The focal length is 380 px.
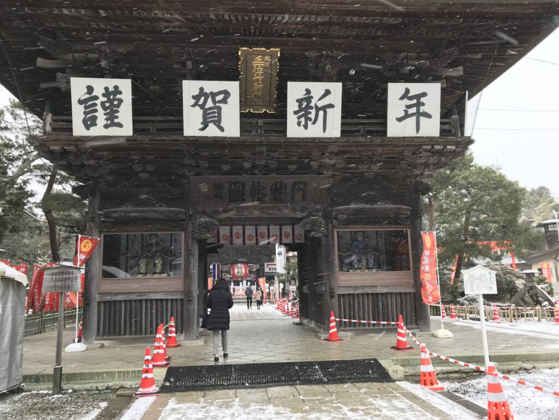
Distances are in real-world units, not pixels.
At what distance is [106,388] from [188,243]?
4.12 meters

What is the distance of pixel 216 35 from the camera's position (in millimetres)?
8914

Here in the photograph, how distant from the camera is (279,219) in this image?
11.3m

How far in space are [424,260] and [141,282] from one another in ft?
25.1

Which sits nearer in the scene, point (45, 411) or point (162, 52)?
point (45, 411)

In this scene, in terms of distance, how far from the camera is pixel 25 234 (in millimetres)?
38750

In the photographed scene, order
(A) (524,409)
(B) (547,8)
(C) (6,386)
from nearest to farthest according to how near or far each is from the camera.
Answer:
(A) (524,409), (C) (6,386), (B) (547,8)

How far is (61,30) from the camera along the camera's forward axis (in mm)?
8375

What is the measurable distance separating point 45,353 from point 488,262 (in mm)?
26599

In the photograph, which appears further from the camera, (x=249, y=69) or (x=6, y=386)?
(x=249, y=69)

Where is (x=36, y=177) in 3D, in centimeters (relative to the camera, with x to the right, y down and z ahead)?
(-1335, -179, 2084)

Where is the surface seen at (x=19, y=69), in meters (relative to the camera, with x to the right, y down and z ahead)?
(-6.47, -3.50, 9.42)

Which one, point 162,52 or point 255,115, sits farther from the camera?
point 255,115

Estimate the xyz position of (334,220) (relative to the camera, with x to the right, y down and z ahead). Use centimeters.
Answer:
(155, 28, 1059)

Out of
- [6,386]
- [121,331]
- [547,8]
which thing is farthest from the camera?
[121,331]

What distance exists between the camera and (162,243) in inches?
416

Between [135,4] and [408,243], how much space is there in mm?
8935

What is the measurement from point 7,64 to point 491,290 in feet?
39.4

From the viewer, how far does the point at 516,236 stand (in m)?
21.8

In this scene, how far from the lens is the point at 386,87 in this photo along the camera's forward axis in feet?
32.4

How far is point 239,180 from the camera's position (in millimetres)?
10344

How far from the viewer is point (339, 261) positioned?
10.8 metres

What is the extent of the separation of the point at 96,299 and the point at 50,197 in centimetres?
1082
